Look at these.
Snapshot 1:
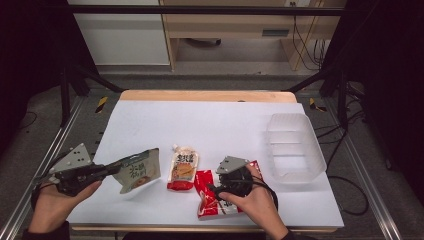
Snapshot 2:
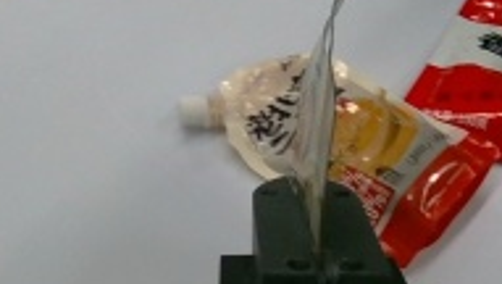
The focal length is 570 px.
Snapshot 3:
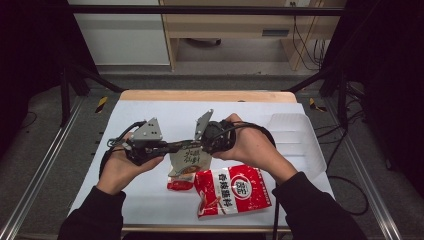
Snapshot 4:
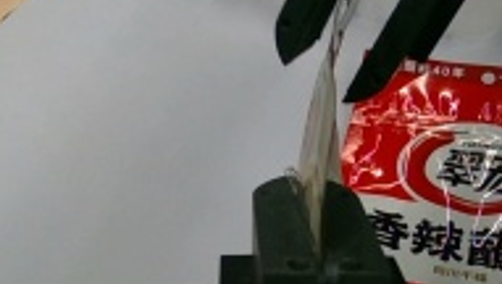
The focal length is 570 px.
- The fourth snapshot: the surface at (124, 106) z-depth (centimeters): 40.2
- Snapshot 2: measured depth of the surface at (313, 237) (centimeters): 9.2
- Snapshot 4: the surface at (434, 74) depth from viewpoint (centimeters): 37.4
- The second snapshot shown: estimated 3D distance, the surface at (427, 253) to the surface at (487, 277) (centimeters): 3.0
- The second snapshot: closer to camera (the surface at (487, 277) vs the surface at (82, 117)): surface at (487, 277)
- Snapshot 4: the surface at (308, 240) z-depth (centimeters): 9.1
